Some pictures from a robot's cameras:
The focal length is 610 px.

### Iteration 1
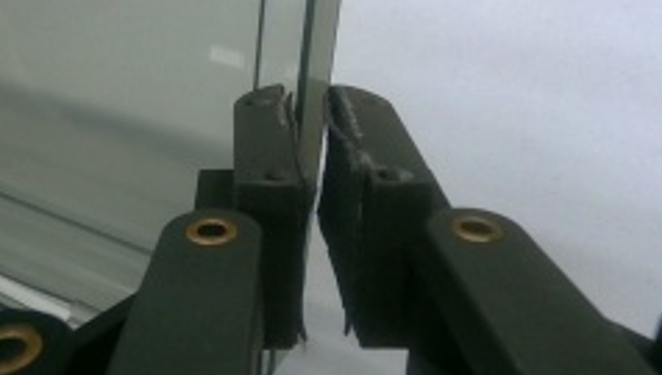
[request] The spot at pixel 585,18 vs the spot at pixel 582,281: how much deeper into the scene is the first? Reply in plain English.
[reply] The spot at pixel 585,18 sits deeper in the scene than the spot at pixel 582,281, by 4.0 cm.

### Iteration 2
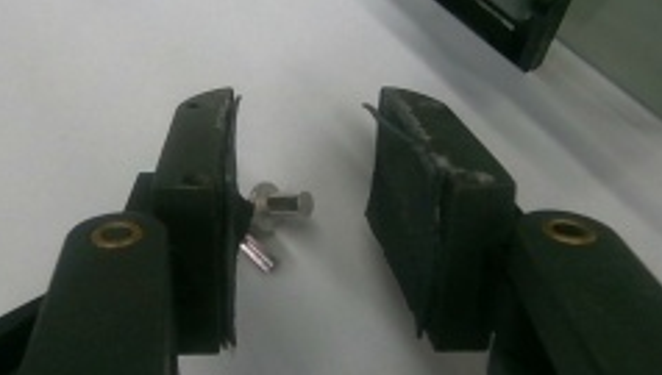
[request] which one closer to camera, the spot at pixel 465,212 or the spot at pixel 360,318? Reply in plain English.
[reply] Comparing the spot at pixel 465,212 and the spot at pixel 360,318, the smaller distance from the camera belongs to the spot at pixel 465,212.
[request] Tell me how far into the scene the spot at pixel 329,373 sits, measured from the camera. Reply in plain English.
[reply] The estimated depth of the spot at pixel 329,373 from the camera is 10.8 cm.
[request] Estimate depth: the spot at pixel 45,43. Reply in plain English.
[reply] The z-distance from the camera to the spot at pixel 45,43 is 13.7 cm.
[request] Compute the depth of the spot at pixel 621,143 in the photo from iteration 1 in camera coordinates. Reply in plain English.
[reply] The depth of the spot at pixel 621,143 in the photo from iteration 1 is 17.0 cm.

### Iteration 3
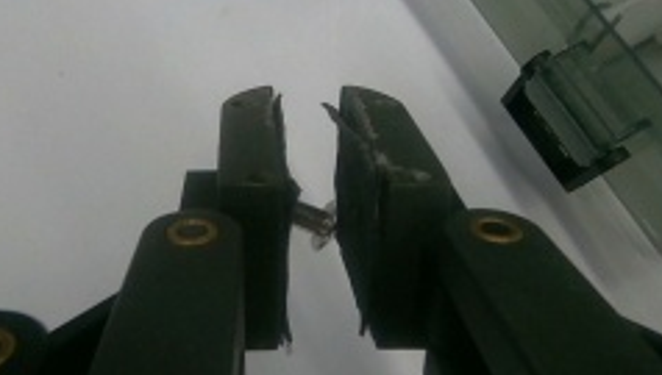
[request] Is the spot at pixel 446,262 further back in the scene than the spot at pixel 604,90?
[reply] No
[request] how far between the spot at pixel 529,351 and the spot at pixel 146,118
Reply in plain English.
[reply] The 3D distance between the spot at pixel 529,351 and the spot at pixel 146,118 comes to 12.5 cm.

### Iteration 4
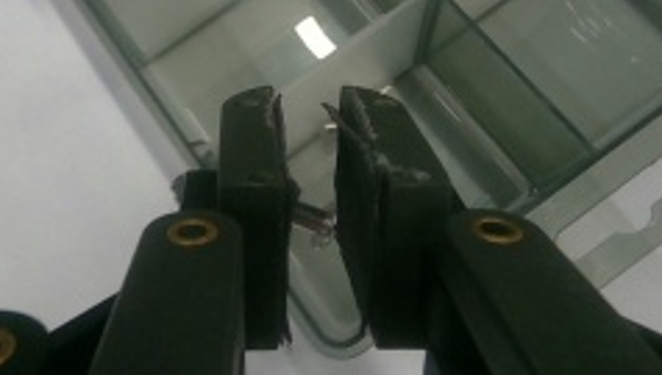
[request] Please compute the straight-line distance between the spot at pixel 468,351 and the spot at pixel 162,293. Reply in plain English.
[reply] The direct distance between the spot at pixel 468,351 and the spot at pixel 162,293 works out to 3.7 cm.
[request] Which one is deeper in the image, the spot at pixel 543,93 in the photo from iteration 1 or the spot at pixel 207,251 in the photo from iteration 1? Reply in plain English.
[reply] Seen from the camera, of the spot at pixel 207,251 in the photo from iteration 1 and the spot at pixel 543,93 in the photo from iteration 1 the further one is the spot at pixel 543,93 in the photo from iteration 1.
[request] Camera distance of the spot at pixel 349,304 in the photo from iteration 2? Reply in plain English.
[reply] From where the picture was taken, the spot at pixel 349,304 in the photo from iteration 2 is about 11.0 cm away.

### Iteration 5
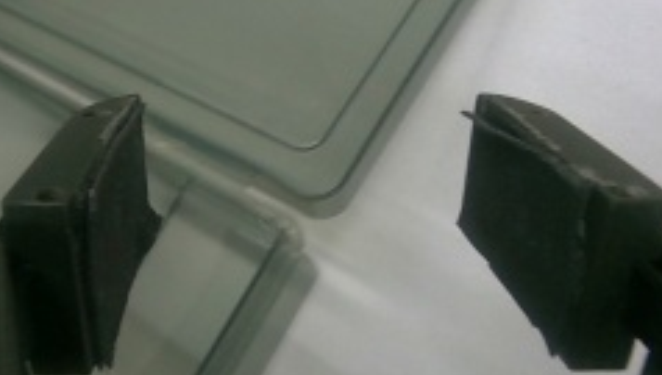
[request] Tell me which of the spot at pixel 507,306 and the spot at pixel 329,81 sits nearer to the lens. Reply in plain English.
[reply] From the camera's viewpoint, the closer of the spot at pixel 507,306 and the spot at pixel 329,81 is the spot at pixel 507,306.
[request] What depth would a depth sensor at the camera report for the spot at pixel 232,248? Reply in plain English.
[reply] The spot at pixel 232,248 appears at a camera distance of 16.5 cm.
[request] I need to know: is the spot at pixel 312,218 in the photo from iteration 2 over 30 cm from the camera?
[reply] No
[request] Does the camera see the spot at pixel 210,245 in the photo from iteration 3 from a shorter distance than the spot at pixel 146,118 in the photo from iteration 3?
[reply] Yes
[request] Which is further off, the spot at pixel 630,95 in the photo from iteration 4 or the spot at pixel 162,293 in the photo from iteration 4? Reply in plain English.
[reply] Between the spot at pixel 630,95 in the photo from iteration 4 and the spot at pixel 162,293 in the photo from iteration 4, the greater distance from the camera belongs to the spot at pixel 630,95 in the photo from iteration 4.
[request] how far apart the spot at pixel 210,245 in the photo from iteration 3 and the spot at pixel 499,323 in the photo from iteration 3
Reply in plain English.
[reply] Going straight from the spot at pixel 210,245 in the photo from iteration 3 to the spot at pixel 499,323 in the photo from iteration 3 covers 3.3 cm.
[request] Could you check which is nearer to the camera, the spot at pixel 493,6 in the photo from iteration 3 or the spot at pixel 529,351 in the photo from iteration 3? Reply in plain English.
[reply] In the depth comparison of the spot at pixel 493,6 in the photo from iteration 3 and the spot at pixel 529,351 in the photo from iteration 3, the closer one is the spot at pixel 529,351 in the photo from iteration 3.
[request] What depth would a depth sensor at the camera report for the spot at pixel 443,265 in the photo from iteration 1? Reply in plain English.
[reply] The distance from the camera to the spot at pixel 443,265 in the photo from iteration 1 is 7.3 cm.
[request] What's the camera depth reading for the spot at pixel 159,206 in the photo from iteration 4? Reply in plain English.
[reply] The z-distance from the camera to the spot at pixel 159,206 in the photo from iteration 4 is 16.3 cm.
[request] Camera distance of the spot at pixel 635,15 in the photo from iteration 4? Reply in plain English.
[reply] The scene depth at the spot at pixel 635,15 in the photo from iteration 4 is 17.2 cm.
